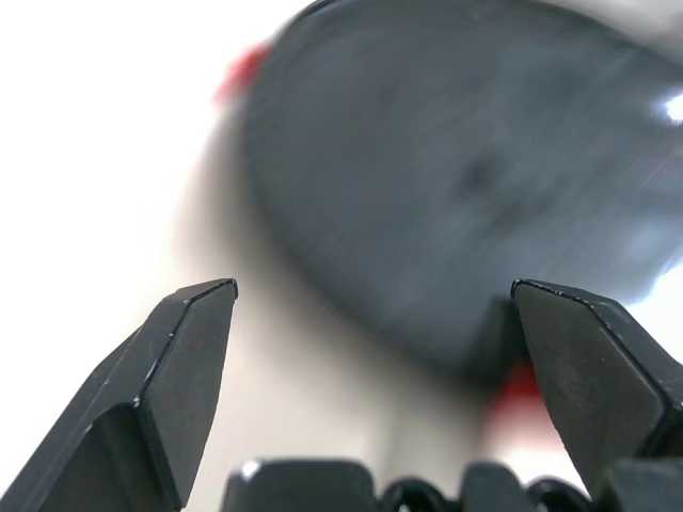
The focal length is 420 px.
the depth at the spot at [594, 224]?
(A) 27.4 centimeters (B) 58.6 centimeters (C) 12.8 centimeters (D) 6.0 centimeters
(C) 12.8 centimeters
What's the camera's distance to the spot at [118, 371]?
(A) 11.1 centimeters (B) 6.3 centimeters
(B) 6.3 centimeters
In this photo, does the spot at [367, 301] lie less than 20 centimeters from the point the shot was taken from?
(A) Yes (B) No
(A) Yes
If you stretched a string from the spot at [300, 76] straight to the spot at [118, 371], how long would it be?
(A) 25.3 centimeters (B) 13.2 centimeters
(B) 13.2 centimeters
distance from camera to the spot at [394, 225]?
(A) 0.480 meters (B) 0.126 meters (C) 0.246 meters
(B) 0.126 meters
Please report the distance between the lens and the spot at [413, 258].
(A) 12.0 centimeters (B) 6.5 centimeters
(A) 12.0 centimeters
